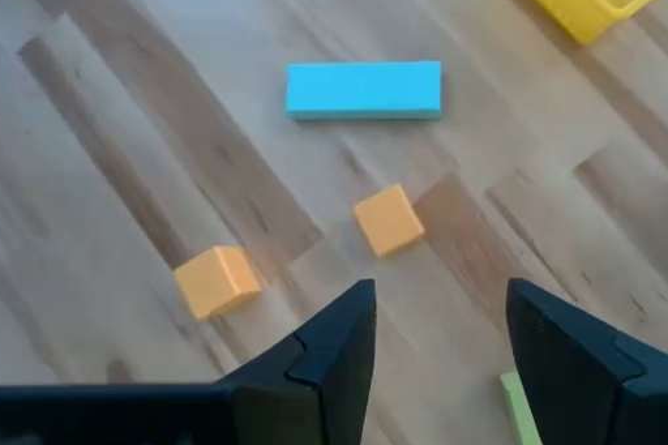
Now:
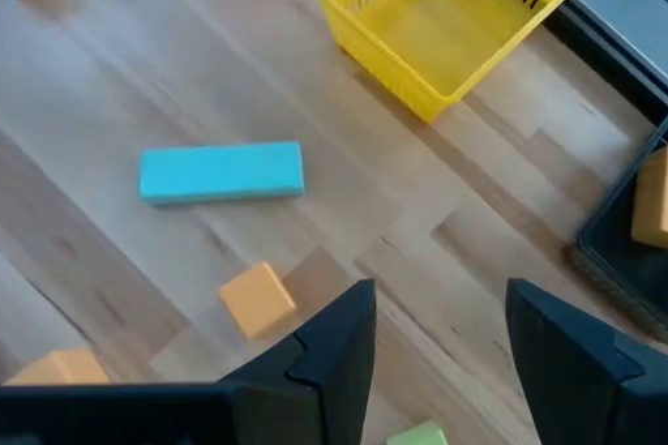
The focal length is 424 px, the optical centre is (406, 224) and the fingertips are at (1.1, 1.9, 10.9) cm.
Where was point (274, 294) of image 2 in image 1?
[404, 217]
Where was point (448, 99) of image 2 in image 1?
[619, 13]
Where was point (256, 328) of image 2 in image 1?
[385, 248]
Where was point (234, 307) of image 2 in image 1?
[366, 225]
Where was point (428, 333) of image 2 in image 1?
[556, 276]
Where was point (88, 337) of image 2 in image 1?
[239, 238]
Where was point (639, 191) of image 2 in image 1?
out of view
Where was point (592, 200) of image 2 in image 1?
out of view
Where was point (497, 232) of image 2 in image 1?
[652, 177]
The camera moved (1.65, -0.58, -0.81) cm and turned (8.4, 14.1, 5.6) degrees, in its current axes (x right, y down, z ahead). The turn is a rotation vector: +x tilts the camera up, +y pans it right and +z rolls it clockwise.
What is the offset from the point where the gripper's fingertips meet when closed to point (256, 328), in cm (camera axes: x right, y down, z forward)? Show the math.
Match in image 1: (385, 248)
Lens distortion: small, but there's too little parallax to triangulate reliably
Depth by eye ≈ 21.4 cm
Right of the camera = (x - centre x) · depth / focal length = (256 - 406) · 21.4 / 424 = -7.6 cm
Down from the camera = (y - centre y) · depth / focal length = (328 - 224) · 21.4 / 424 = 5.2 cm
From the fingertips = (right, down, depth) - fingertips = (-7.6, 5.2, 21.4) - (1.1, 1.9, 10.9) = (-8.7, 3.3, 10.5) cm
Between the fingers? no
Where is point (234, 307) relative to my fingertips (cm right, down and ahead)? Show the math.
Match in image 1: (366, 225)
Lens distortion: small, but there's too little parallax to triangulate reliably
Depth by eye ≈ 21.5 cm
Right of the camera = (x - centre x) · depth / focal length = (234 - 406) · 21.5 / 424 = -8.7 cm
Down from the camera = (y - centre y) · depth / focal length = (307 - 224) · 21.5 / 424 = 4.2 cm
From the fingertips = (right, down, depth) - fingertips = (-8.7, 4.2, 21.5) - (1.1, 1.9, 10.9) = (-9.8, 2.3, 10.6) cm
Between the fingers? no
